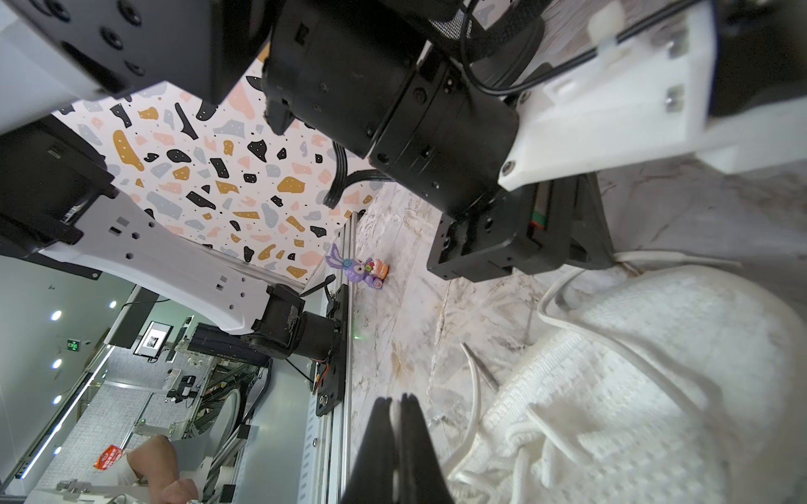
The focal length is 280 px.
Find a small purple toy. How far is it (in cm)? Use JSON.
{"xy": [368, 271], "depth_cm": 41.5}
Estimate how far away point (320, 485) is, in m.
0.351
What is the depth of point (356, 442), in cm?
32.3
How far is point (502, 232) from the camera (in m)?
0.106
